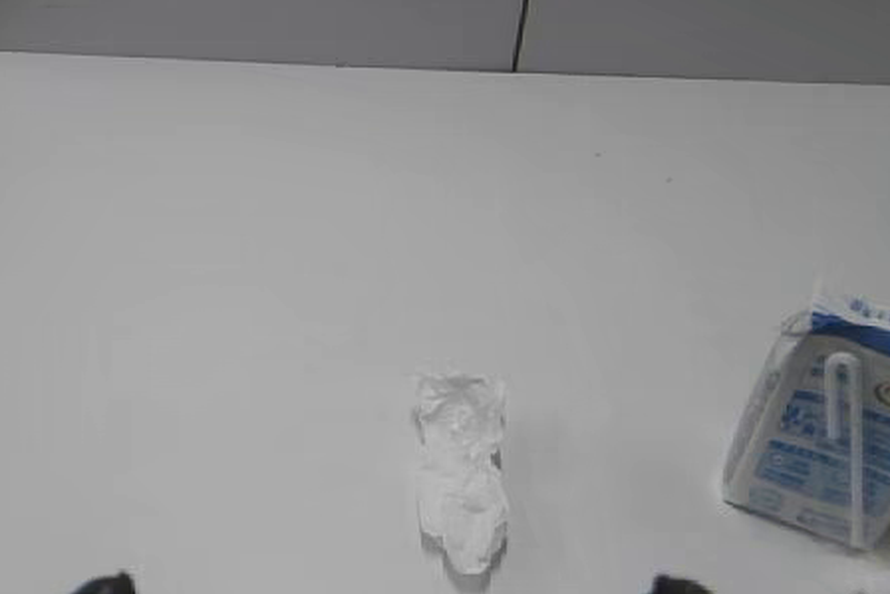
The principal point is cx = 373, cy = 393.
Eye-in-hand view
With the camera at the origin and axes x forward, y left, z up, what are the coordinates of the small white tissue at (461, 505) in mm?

(415, -38, -48)

